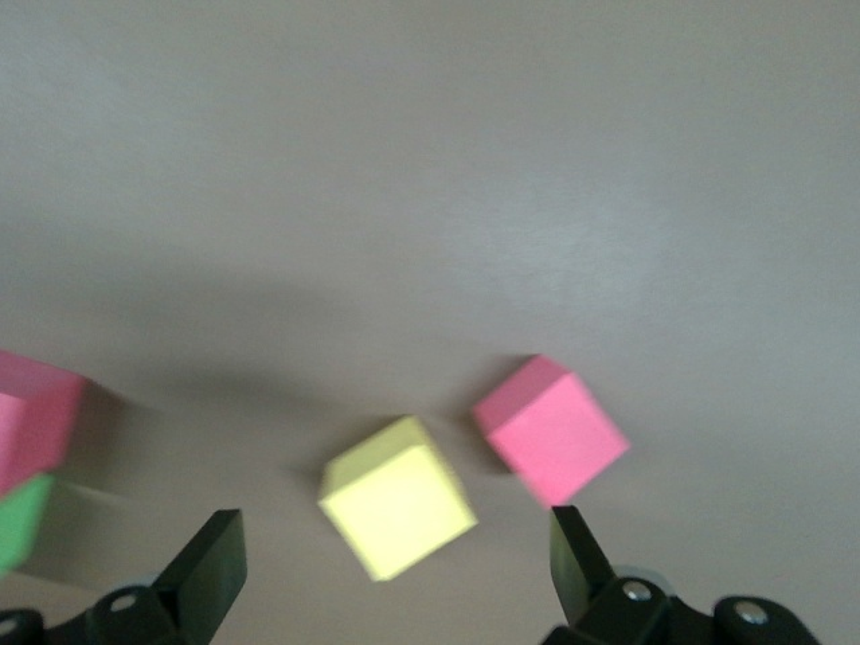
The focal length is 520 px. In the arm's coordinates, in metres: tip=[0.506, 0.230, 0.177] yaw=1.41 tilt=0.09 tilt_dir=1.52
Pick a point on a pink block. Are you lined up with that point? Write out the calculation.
Pink block: at (542, 419)
Where the gripper would land: (390, 386)
Gap right in the image ≈ 0.085 m
Gap up in the image ≈ -0.011 m
Image right, in the arm's axes = (cos(yaw), sin(yaw)) = (cos(1.41), sin(1.41)) = (0.160, 0.987)
Image up, in the arm's axes = (-sin(yaw), cos(yaw)) = (-0.987, 0.160)
Move = gap right · image right + gap up · image up = 0.085 · (0.160, 0.987) + (-0.011) · (-0.987, 0.160) = (0.024, 0.082) m
Goal = tip + move = (0.506, 0.230) + (0.024, 0.082) = (0.530, 0.312) m
Length of the move = √(0.024² + 0.082²) = 0.085 m
Lined up (within 0.02 m)? 0.085 ≥ 0.02, so no
